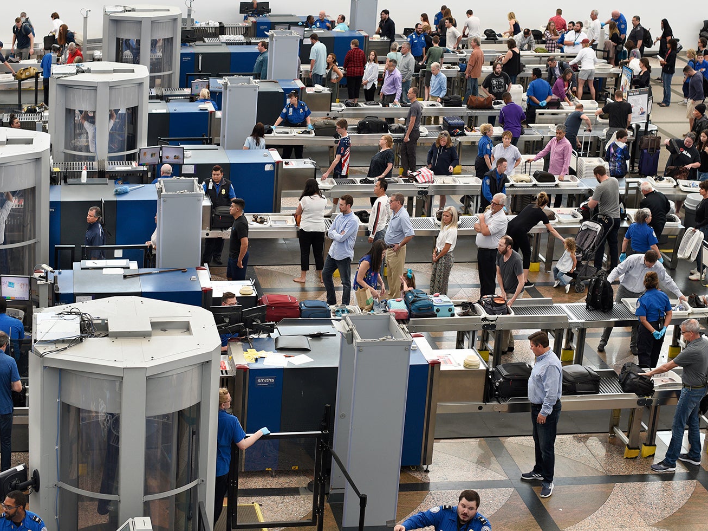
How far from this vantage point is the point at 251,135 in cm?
1539

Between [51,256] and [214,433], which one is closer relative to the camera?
[214,433]

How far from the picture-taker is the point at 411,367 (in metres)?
9.06

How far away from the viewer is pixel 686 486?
9508 millimetres

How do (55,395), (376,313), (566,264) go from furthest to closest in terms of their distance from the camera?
(566,264)
(376,313)
(55,395)

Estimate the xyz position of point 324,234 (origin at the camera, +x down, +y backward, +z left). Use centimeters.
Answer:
(-40, -1334, 38)

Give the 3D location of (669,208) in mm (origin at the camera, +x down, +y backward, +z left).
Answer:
(-794, -14497, -4427)

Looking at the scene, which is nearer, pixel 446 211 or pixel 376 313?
pixel 376 313

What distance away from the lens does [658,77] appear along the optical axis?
2743cm

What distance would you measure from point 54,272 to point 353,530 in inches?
159

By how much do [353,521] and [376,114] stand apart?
1213cm

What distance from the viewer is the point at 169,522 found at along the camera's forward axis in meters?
7.08

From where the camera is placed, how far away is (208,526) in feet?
22.8

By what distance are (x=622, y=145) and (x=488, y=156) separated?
8.10 feet

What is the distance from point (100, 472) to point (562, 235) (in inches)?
364

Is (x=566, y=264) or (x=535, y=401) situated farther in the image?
(x=566, y=264)

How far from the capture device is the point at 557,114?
2016cm

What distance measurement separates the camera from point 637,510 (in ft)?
29.8

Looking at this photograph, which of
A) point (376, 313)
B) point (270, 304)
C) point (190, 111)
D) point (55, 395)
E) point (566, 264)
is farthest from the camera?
point (190, 111)

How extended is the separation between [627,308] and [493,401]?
2576 millimetres

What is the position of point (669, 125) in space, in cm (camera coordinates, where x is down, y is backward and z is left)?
(-298, -2212, -674)

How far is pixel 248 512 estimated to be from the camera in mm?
8580

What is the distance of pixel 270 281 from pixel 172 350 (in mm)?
6763
